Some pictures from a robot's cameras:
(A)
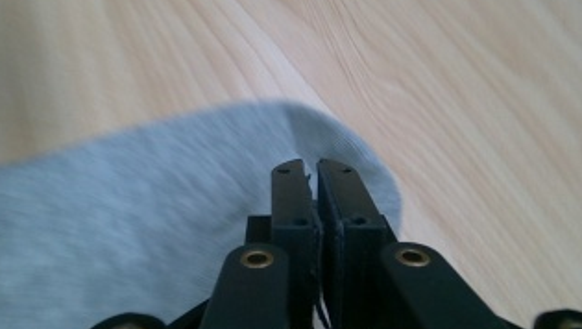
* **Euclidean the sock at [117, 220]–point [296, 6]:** 5 inches
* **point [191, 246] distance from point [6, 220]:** 2 inches
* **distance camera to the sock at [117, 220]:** 5 inches
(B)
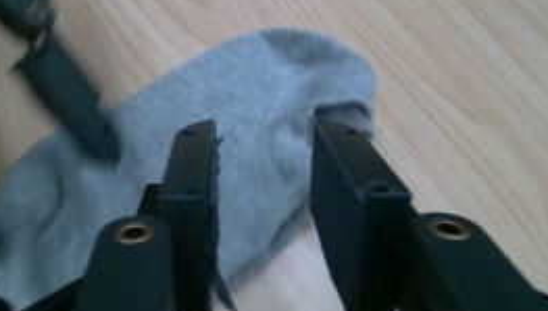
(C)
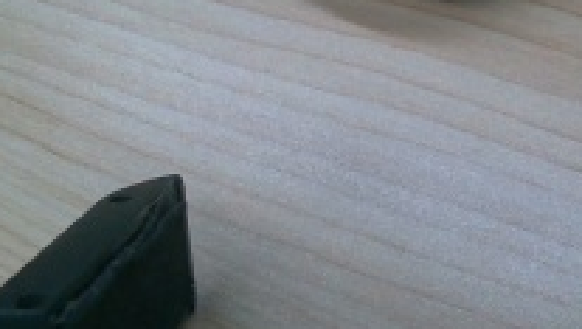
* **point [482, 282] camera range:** 4 inches
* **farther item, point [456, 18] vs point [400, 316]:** point [456, 18]
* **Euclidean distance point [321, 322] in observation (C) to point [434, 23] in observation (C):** 3 inches
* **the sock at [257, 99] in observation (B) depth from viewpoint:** 8 inches
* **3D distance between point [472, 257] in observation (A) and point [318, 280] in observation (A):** 4 inches
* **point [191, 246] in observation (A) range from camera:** 4 inches
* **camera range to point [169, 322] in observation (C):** 3 inches
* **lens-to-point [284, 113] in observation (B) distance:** 7 inches
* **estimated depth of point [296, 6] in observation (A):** 8 inches
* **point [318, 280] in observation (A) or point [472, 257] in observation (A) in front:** point [318, 280] in observation (A)
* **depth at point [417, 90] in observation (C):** 5 inches
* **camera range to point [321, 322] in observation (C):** 4 inches
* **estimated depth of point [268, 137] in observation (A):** 5 inches
